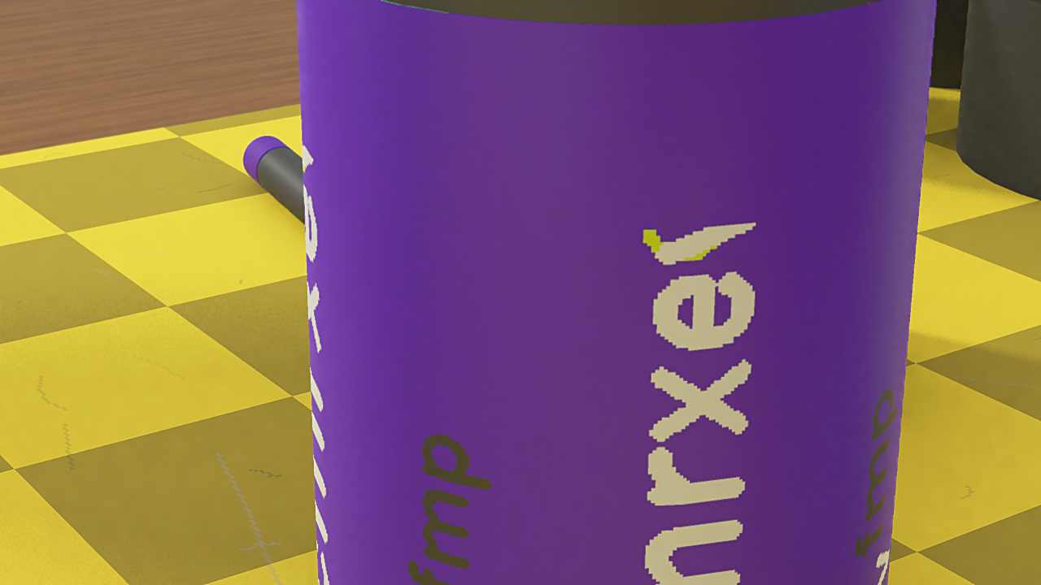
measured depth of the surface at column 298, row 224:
38.6 centimeters
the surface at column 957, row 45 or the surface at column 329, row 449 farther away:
the surface at column 957, row 45
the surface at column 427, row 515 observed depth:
20.0 centimeters
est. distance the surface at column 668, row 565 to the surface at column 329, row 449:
4.0 centimeters
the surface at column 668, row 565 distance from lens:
19.6 centimeters
